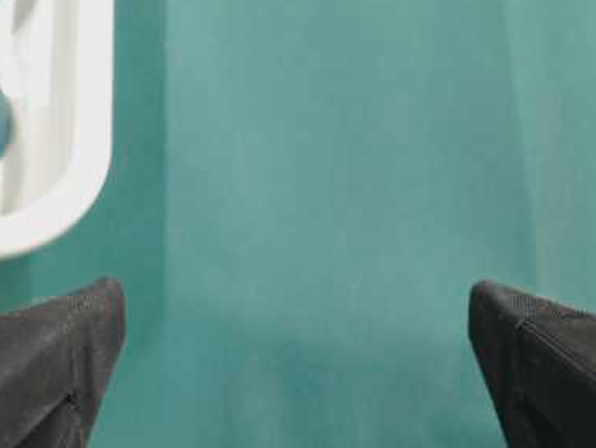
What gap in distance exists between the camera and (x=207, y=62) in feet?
1.12

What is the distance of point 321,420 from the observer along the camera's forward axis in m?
0.29

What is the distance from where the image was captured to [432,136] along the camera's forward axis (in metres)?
0.33

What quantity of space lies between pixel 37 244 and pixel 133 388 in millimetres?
52

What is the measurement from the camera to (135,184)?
0.32 metres

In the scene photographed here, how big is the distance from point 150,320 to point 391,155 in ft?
0.31

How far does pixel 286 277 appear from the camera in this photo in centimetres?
30.7

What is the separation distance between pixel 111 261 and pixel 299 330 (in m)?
0.06

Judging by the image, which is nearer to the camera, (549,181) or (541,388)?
(541,388)

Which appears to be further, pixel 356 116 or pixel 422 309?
pixel 356 116

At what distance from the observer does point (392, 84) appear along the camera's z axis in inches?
13.33

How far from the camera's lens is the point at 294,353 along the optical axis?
296 mm

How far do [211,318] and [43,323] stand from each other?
0.17 metres

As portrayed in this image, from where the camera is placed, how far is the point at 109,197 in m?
0.32

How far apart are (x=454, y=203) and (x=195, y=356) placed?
0.311 ft

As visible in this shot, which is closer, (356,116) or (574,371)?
(574,371)

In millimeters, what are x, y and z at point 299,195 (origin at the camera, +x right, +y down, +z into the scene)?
(0, -9, 320)

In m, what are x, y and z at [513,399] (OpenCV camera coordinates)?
(0.031, 0.025, 0.146)

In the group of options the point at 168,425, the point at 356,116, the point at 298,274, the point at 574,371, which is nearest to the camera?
the point at 574,371

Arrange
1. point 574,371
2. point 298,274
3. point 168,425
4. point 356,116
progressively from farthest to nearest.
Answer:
point 356,116 > point 298,274 > point 168,425 > point 574,371

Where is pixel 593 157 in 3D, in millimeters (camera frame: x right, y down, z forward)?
(95, -21, 327)

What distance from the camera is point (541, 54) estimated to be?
0.34 meters

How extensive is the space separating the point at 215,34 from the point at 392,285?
0.11 metres
